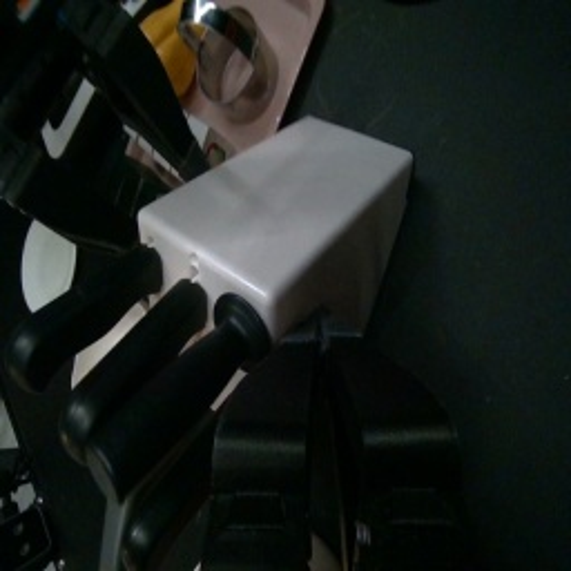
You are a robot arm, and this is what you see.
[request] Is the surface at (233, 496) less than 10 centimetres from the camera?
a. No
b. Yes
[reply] b. Yes
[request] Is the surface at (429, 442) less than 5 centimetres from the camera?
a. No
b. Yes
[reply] a. No
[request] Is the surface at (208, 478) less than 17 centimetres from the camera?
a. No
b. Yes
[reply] b. Yes
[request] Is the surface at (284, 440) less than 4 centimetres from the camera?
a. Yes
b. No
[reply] b. No
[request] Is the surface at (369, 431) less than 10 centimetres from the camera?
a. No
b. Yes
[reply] b. Yes
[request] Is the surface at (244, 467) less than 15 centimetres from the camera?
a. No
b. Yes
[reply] b. Yes
